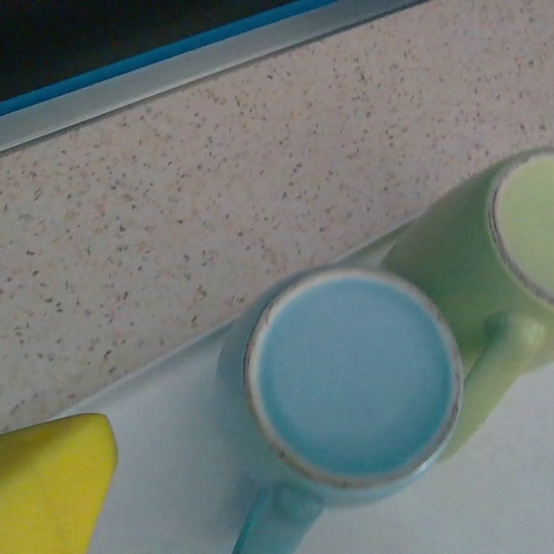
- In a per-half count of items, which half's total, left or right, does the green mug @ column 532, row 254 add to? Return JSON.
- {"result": "right"}
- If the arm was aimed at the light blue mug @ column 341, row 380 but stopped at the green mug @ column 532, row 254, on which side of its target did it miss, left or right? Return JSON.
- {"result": "right"}
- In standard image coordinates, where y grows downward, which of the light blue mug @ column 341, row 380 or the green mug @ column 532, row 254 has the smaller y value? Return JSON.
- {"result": "the green mug"}
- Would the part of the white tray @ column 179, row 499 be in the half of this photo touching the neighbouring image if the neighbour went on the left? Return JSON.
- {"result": "yes"}
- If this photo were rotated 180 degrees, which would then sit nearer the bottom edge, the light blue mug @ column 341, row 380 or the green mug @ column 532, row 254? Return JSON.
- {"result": "the green mug"}
